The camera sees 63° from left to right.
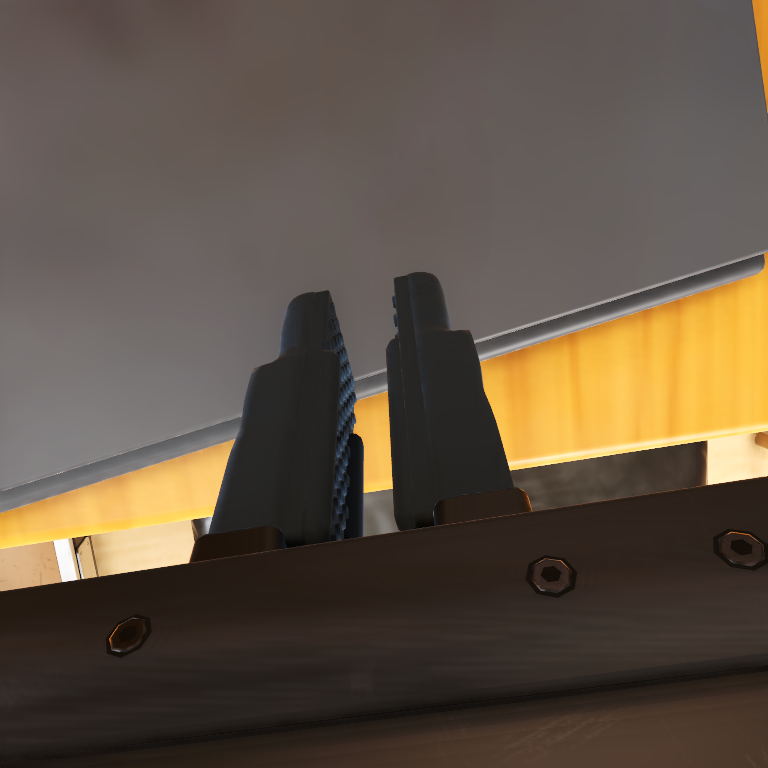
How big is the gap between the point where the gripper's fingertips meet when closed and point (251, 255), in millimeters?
74

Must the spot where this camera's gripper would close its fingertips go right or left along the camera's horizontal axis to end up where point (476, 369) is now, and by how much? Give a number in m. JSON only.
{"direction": "right", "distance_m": 0.019}

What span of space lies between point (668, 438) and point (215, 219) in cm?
20.8

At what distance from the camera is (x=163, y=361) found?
207 millimetres

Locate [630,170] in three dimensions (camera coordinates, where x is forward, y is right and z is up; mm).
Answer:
(222, 88, 76)

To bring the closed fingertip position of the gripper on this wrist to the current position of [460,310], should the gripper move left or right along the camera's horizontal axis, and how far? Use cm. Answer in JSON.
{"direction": "right", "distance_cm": 3.0}

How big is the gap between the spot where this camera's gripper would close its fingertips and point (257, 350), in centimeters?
7.1

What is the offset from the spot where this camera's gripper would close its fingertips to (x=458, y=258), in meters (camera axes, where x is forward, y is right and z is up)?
(0.064, 0.029, 0.031)

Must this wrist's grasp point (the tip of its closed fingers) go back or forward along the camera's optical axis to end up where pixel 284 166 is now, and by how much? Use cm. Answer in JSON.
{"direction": "forward", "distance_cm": 5.0}

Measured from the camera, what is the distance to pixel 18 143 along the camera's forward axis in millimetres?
189

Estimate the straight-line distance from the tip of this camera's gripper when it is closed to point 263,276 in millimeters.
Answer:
70

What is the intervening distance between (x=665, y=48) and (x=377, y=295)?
0.133 meters

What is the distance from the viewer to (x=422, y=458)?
0.092 m

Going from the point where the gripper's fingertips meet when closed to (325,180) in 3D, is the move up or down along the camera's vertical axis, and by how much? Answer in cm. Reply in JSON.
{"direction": "up", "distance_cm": 5.5}

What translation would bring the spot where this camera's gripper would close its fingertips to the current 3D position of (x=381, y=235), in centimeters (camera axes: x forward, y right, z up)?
(5.9, 0.2, 3.8)

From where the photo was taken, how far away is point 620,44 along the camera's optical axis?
21.4 cm

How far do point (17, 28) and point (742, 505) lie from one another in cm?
22.3

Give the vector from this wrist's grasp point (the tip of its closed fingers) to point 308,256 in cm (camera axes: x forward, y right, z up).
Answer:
(5.6, -2.3, 3.0)

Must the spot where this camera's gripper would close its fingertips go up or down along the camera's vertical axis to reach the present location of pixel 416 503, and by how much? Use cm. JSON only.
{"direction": "down", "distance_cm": 2.9}

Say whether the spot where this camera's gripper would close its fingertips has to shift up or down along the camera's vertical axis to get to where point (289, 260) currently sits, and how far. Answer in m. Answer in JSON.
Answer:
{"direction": "up", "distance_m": 0.029}
